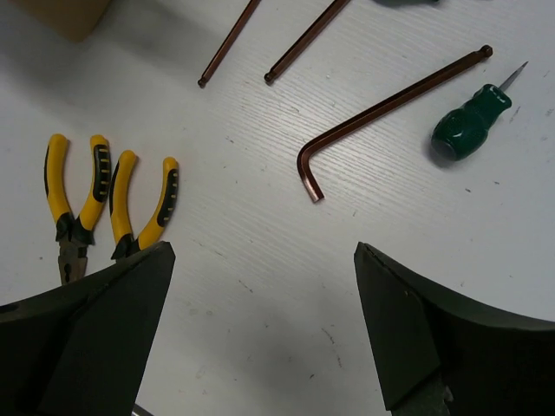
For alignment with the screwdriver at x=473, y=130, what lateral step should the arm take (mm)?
Right: 144 millimetres.
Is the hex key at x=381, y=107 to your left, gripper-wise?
No.
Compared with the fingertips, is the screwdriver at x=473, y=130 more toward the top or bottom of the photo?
Top.
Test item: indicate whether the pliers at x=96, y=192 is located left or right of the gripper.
Left.
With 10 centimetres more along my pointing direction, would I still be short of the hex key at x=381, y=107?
Yes.
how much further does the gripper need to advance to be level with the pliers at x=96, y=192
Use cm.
12 centimetres.
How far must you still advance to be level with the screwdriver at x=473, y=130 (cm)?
12 centimetres.
